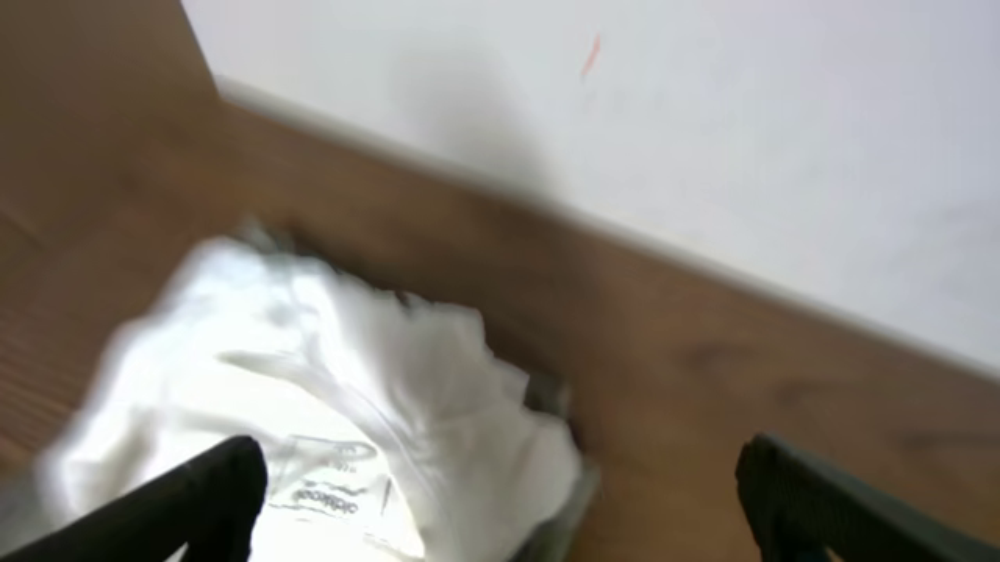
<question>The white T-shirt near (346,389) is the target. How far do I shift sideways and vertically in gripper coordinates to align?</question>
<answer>Left 3.5 in; down 4.4 in</answer>
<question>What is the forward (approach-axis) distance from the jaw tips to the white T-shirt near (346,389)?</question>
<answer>6.4 in</answer>
